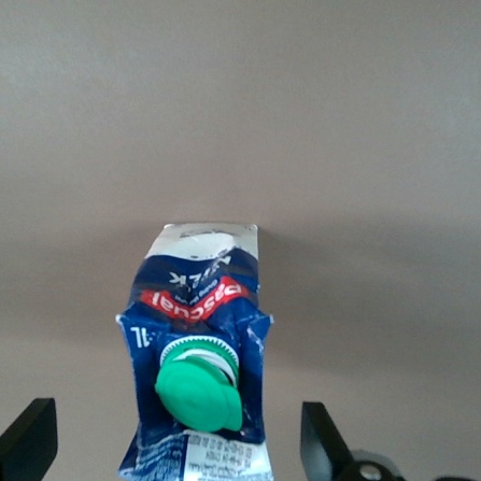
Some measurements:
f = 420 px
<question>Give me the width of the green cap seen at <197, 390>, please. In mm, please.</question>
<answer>31 mm</answer>
